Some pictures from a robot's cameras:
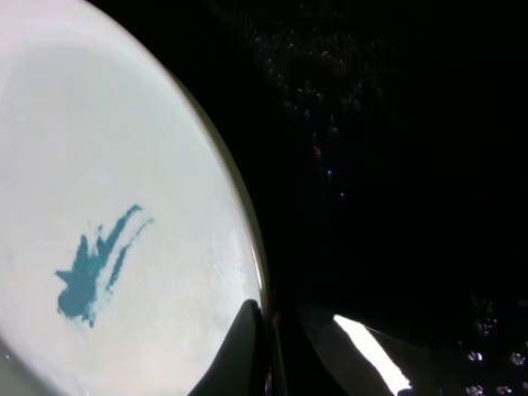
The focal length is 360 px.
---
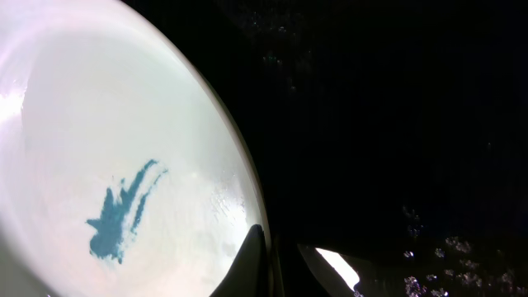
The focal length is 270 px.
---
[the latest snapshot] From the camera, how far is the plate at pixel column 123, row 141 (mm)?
About 111 mm from the camera.
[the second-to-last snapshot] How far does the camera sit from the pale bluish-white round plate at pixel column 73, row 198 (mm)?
Approximately 129 mm.
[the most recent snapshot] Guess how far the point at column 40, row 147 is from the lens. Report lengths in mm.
Maybe 130 mm.
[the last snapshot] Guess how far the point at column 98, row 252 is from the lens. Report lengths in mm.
Estimated at 135 mm.
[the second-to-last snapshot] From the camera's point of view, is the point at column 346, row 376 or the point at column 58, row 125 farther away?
The farther one is the point at column 58, row 125.
